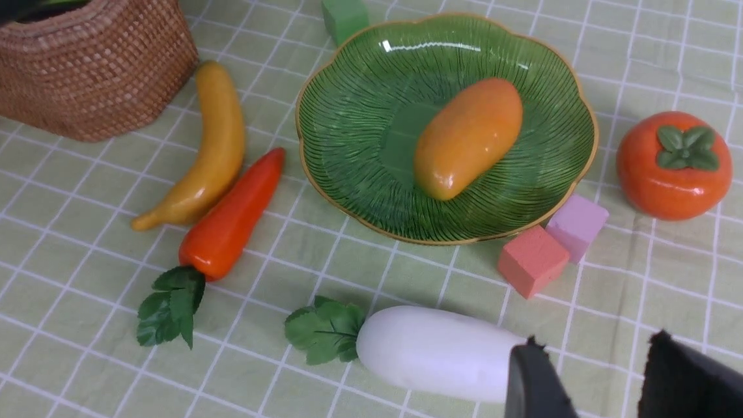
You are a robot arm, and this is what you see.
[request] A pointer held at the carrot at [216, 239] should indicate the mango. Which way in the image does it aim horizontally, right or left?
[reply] right
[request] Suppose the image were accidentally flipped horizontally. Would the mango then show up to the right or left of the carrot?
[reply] left
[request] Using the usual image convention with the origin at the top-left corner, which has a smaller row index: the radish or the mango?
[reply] the mango
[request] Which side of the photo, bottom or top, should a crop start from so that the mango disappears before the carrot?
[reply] top
